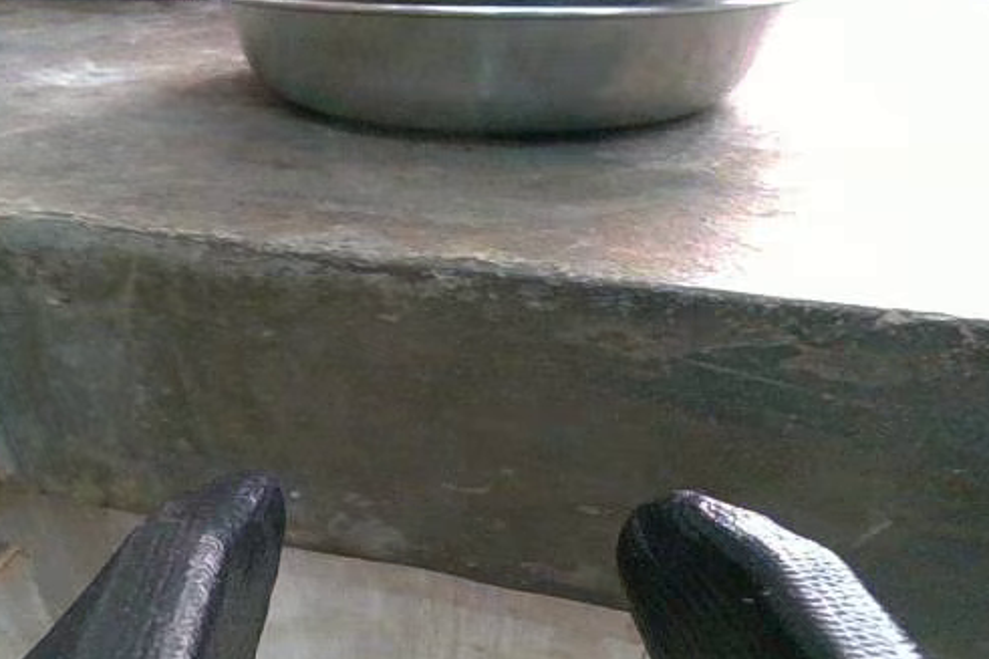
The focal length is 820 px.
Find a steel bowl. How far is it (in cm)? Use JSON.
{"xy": [516, 53], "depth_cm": 17.6}
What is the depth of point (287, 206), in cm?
16.8
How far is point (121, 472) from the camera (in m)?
0.197
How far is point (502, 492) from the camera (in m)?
0.167
